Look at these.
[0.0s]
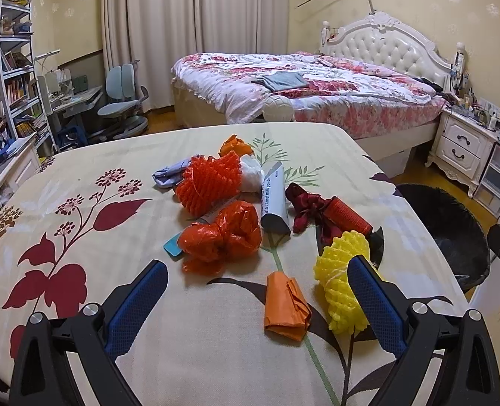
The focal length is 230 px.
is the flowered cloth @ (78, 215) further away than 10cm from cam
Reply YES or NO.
YES
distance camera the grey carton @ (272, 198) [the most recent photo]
Estimated at 22.5cm.
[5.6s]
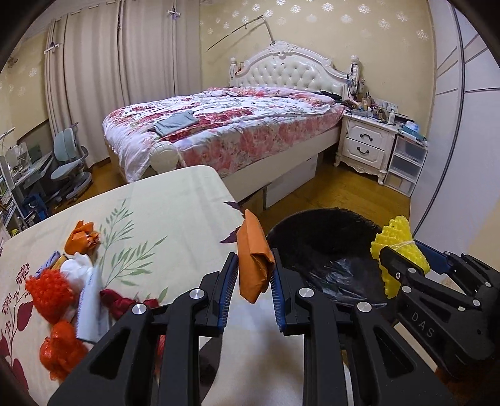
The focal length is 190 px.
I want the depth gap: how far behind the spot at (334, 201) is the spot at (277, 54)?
The spot at (277, 54) is 48.9cm farther back.
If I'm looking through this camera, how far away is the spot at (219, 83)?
Roughly 271.2cm from the viewpoint.
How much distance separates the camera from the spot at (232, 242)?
22.2cm from the camera.
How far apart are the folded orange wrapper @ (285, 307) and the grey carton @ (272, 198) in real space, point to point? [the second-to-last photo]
Approximately 10.7cm.
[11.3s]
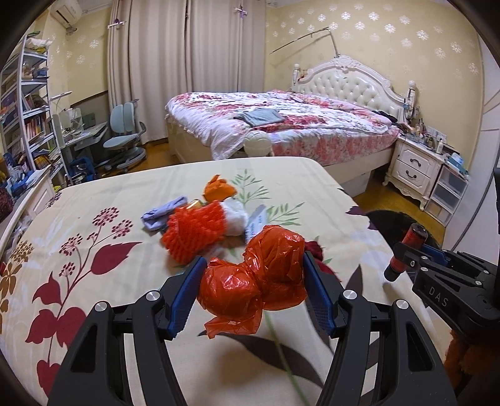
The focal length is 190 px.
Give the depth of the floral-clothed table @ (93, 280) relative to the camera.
I'd estimate 16.7cm.
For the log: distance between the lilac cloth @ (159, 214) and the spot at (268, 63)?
Straight line: 356.1cm.
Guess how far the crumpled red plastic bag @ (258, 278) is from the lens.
About 10.1cm from the camera.
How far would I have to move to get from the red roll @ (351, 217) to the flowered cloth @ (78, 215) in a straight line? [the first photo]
~34.1cm
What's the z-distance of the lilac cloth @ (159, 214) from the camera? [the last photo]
I'd estimate 24.6cm.
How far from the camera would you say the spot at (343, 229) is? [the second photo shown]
Depth: 37.1cm.
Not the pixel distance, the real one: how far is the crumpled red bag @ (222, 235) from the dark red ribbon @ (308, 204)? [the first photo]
Just about 10.2cm.
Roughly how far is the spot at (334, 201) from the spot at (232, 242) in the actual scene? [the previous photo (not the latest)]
Roughly 126.5cm in a straight line.
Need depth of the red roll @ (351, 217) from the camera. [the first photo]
That's 20.7cm.
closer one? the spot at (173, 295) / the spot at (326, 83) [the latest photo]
The spot at (173, 295) is nearer.
